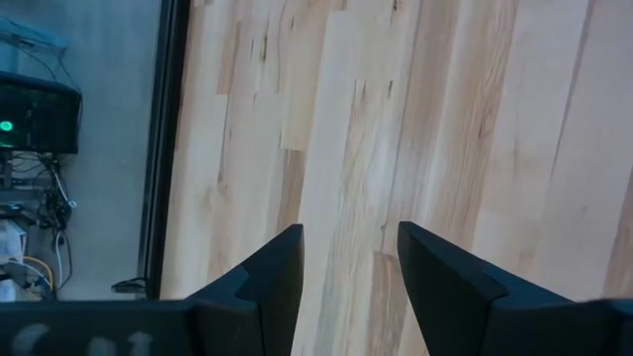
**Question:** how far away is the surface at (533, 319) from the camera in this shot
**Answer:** 47 mm

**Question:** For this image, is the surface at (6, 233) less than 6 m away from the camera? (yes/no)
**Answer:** yes

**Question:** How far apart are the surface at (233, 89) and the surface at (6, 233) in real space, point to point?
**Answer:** 3296 mm

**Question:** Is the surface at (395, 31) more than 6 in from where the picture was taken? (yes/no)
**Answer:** yes

